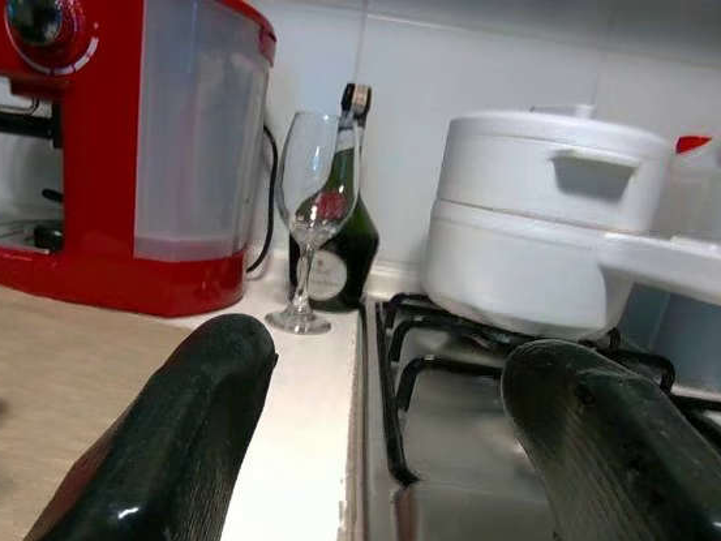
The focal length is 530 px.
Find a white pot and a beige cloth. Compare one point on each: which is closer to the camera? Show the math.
White pot: pixel (545, 166), depth ≈ 40.6 cm
Beige cloth: pixel (52, 370), depth ≈ 33.7 cm
Depths: 33.7 < 40.6
Answer: beige cloth
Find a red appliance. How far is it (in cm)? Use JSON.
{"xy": [154, 84], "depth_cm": 43.3}
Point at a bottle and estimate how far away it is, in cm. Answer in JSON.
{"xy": [342, 263], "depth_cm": 56.2}
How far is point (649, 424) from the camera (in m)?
0.07
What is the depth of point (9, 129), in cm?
49.9
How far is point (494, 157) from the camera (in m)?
0.43
